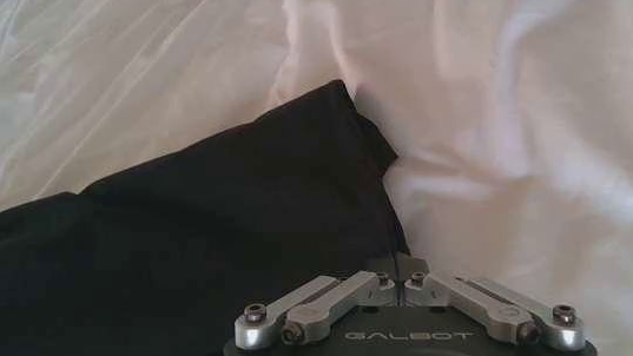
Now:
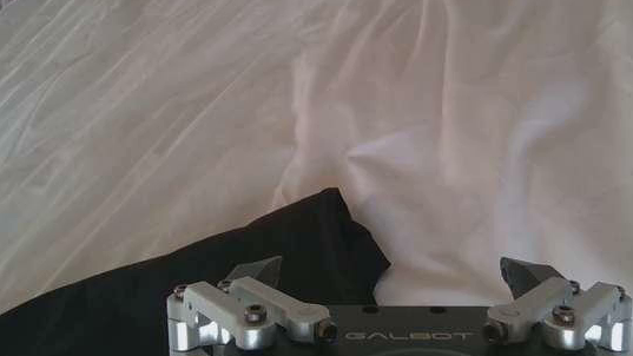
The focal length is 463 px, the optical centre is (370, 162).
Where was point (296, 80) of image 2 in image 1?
out of view
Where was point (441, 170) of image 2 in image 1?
[433, 64]
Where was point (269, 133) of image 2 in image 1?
[259, 35]
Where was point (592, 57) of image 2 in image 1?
out of view
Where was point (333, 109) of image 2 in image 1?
[323, 7]
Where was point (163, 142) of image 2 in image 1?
[151, 46]
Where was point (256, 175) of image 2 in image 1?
[248, 75]
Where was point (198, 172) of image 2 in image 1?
[189, 75]
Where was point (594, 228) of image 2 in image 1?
[580, 114]
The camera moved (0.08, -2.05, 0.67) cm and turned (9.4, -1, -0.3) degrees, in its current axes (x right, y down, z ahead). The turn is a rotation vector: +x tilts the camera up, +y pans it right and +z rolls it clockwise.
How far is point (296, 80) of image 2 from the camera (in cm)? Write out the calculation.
Same point in image 1: out of view, so can't triangulate
Depth ≈ 49.3 cm
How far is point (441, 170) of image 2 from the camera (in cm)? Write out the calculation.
Same point in image 1: (433, 64)
Lens distortion: small
Corrected for the turn = (433, 64) rotated by (-9.4, 1, 0.3) degrees = (440, 142)
Disparity in y = 142 − 170 = -28 px
Pixels from centre = 142 − 162 = -20 px
Depth = (focal length × move down − pixels from centre × move ahead) ÷ disparity = (463 × (-2.05) − (-20) × 0.67) ÷ (-28) = (-949.15 − (-13.4)) ÷ (-28) = -935.75 ÷ (-28) = 33.4 cm
